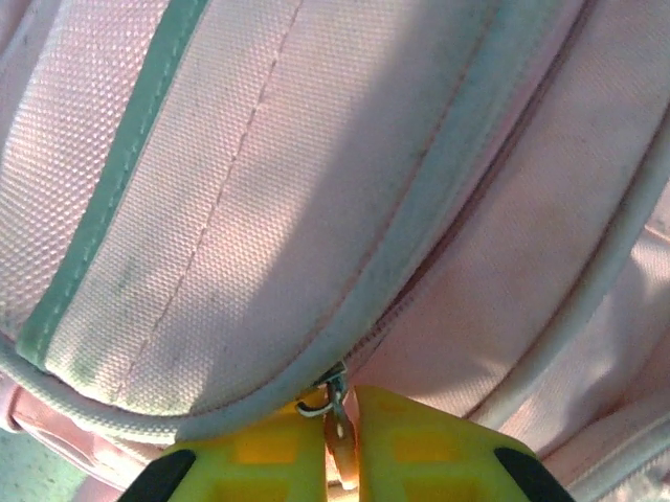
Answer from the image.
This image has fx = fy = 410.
* **measured depth of point column 482, row 368 (mm):** 95
* **straight-line distance point column 342, row 237 to point column 318, row 393 (mm):** 29
* **point column 295, row 234 z-depth (mm):** 78
